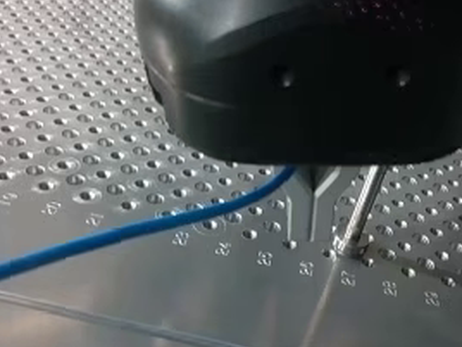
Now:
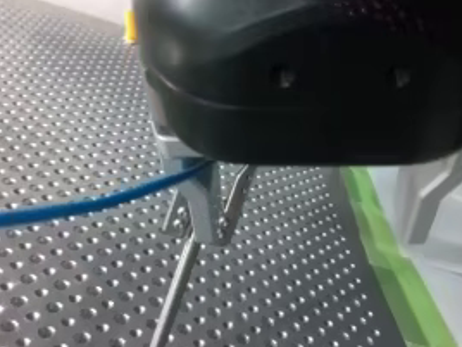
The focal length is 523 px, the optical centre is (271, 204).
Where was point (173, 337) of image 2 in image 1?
[371, 215]
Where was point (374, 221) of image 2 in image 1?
out of view
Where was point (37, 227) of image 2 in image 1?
hidden
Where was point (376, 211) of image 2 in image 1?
out of view
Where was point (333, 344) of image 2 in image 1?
out of view
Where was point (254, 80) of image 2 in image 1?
on the gripper
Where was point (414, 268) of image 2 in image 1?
out of view
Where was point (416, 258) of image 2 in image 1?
out of view
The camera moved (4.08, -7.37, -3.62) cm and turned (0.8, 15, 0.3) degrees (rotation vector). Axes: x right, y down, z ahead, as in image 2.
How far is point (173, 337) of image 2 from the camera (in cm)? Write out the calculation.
Match in image 1: (371, 215)
Lens distortion: small
Without the rotation = (371, 215) rotated by (-0.8, -15, -0.3) degrees = (233, 222)
Parallax in y = 222 - 337 = -115 px
Pixels from centre = 222 - 204 = 18 px
Depth = (focal length × move down - pixels from centre × move ahead) / parallax = (523 × (-7.37) - 18 × (-3.62)) / (-115) = (-3854.51 - (-65.16)) / (-115) = -3789.35 / (-115) = 33.0 cm
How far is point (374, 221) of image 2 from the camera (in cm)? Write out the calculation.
Match in image 1: out of view, so can't triangulate
Depth by eye ≈ 55.6 cm
